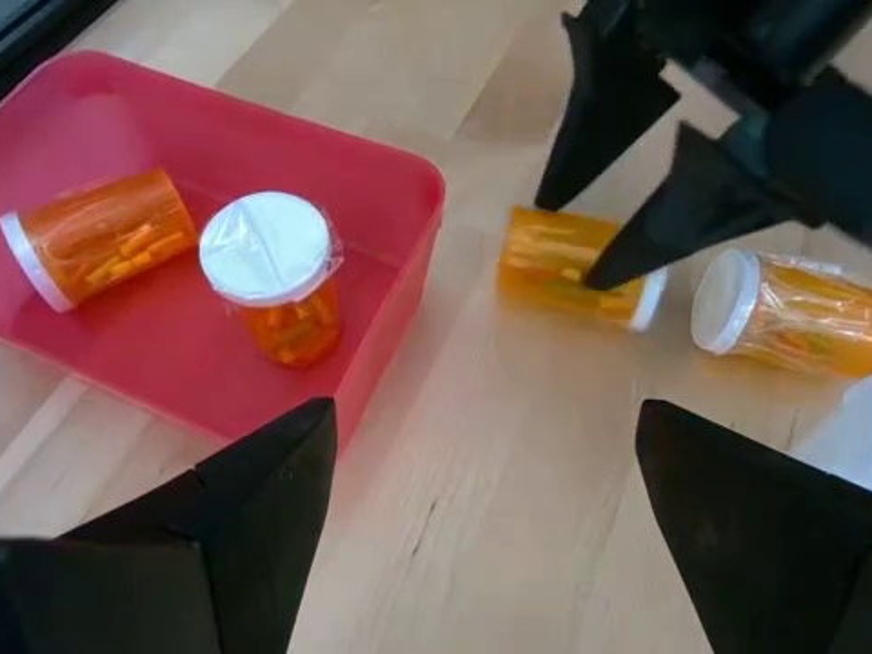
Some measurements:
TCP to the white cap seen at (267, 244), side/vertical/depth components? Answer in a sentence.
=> For the tool tip to get to the white cap seen at (267, 244), move it 6.8cm to the left, 1.5cm up and 10.6cm forward.
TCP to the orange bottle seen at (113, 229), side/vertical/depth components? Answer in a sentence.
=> For the tool tip to get to the orange bottle seen at (113, 229), move it 14.5cm to the left, 1.2cm up and 14.9cm forward.
